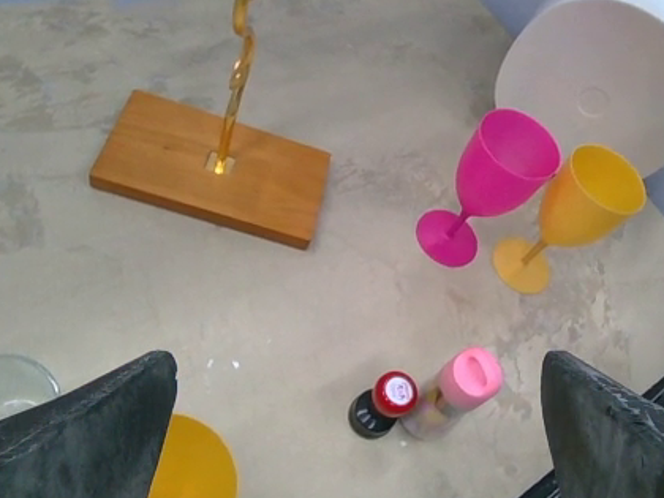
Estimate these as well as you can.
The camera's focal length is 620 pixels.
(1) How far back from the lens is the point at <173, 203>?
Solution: 60.0cm
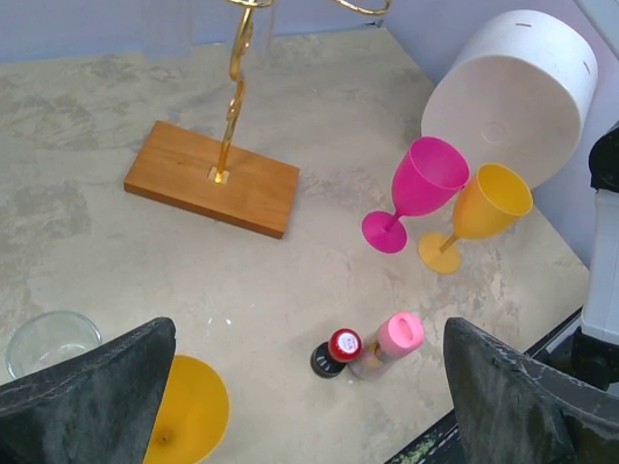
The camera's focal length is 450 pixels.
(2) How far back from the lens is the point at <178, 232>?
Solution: 58.9cm
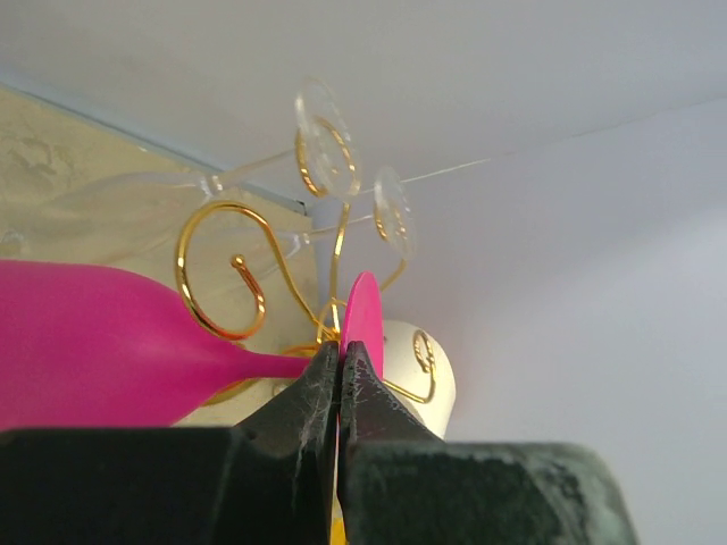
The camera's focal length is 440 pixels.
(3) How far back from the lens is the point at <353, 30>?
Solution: 43.2cm
